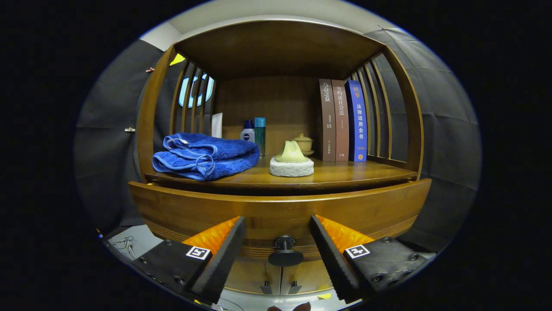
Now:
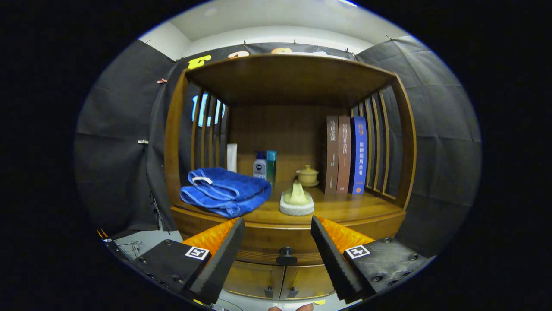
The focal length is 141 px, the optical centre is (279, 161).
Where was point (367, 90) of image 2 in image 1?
[359, 58]
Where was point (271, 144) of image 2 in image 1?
[260, 115]
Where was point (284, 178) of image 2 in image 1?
[275, 150]
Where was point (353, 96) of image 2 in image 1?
[345, 66]
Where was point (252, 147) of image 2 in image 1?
[239, 119]
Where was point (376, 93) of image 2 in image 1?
[369, 61]
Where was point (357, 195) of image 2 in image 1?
[359, 162]
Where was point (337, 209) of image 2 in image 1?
[338, 172]
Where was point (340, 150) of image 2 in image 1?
[337, 112]
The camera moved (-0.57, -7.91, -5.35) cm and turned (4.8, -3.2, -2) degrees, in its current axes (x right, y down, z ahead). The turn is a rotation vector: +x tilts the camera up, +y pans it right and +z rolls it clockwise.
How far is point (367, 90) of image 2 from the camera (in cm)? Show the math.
Match in image 1: (359, 58)
Lens distortion: too large to triangulate
Estimated depth ≈ 32.6 cm
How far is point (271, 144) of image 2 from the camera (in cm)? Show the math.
Match in image 1: (260, 115)
Lens distortion: too large to triangulate
Estimated depth ≈ 57.4 cm
